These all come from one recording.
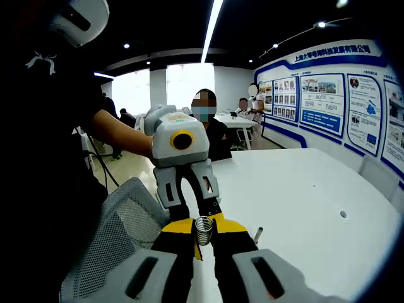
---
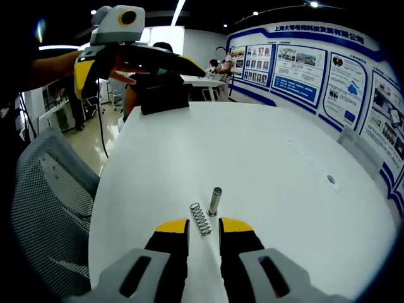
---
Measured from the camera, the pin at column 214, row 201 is 0.17 m away.
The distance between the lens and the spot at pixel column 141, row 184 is 0.22 m.
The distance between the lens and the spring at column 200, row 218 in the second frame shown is 0.18 m.
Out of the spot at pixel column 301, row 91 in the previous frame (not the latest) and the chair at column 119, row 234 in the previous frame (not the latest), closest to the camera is the chair at column 119, row 234 in the previous frame (not the latest).
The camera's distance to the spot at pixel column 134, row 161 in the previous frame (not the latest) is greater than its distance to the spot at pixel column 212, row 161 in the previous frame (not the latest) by 1.91 m.
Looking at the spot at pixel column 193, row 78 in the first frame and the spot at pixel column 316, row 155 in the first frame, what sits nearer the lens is the spot at pixel column 316, row 155 in the first frame.
